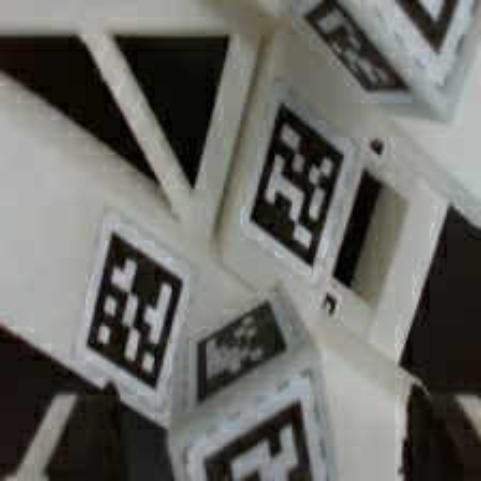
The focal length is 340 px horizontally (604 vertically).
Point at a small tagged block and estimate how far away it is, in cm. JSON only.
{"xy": [250, 398], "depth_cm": 6.7}
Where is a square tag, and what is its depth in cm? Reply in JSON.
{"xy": [138, 290], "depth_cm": 9.2}
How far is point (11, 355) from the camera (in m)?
0.187
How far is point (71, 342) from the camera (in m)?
0.092
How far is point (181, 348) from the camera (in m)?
0.091
